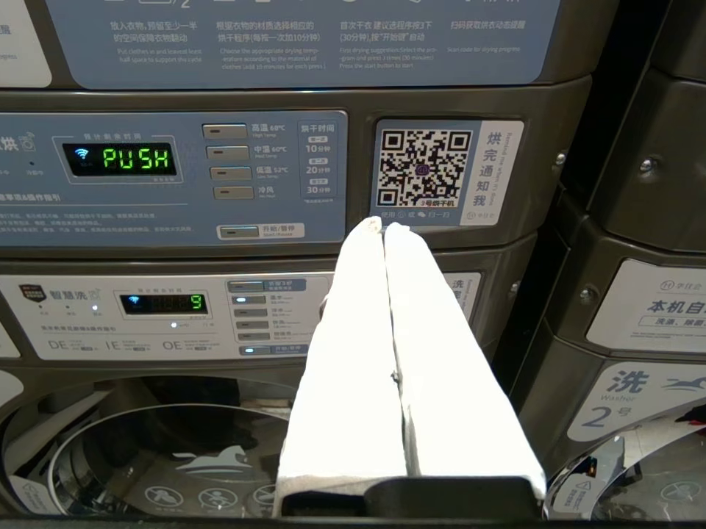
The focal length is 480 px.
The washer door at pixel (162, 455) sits 0.598 m from the camera.
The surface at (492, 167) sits 0.345 m from the camera.
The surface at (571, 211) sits 0.446 m from the camera.
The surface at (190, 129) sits 0.302 m from the camera.
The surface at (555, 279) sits 0.487 m from the camera.
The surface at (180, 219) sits 0.343 m from the camera.
